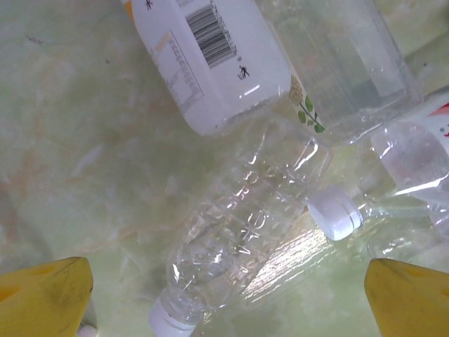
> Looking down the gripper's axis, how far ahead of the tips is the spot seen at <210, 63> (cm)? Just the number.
6.9
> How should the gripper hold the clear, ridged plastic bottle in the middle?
Gently, to avoid crushing it
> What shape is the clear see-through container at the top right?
Boxy, with rounded corners
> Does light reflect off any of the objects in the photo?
Yes, there are bright, shiny reflections on the clear plastic.
